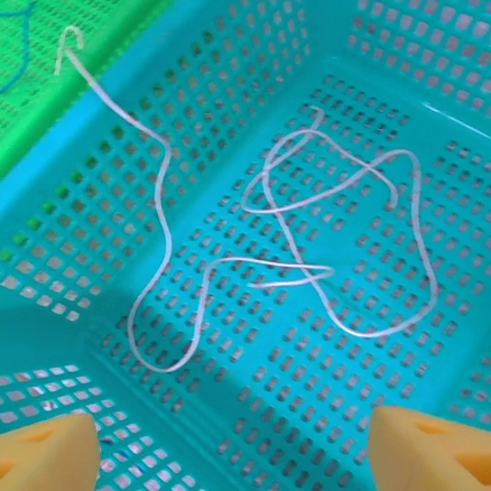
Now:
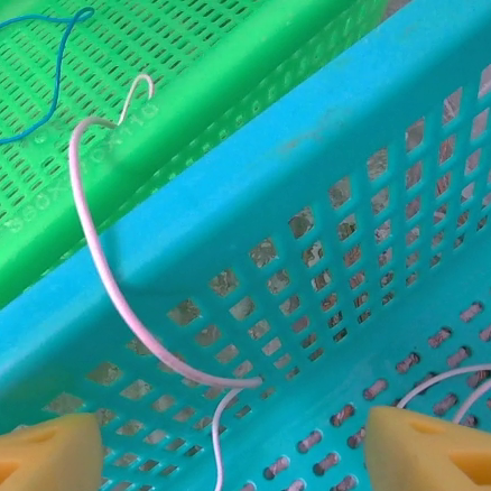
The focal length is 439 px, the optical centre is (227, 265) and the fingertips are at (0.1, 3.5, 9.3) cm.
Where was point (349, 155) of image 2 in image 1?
[189, 36]
